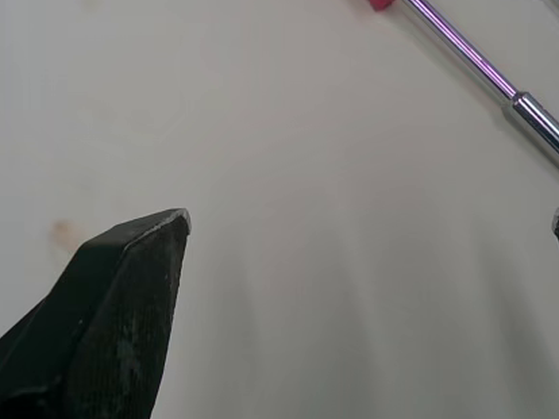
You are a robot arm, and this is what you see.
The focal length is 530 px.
Of the two, the point at x=458, y=265 and the point at x=180, y=261, the farther is the point at x=458, y=265.
Seen from the camera, the point at x=485, y=350 lies at a depth of 147 millimeters.
The z-distance from the camera to the point at x=349, y=300 is 152 millimeters.
Of the point at x=502, y=381 and the point at x=359, y=6, the one in front from the camera's view is the point at x=502, y=381.
The distance from the point at x=502, y=381 to the point at x=349, y=300 is 47 millimeters.
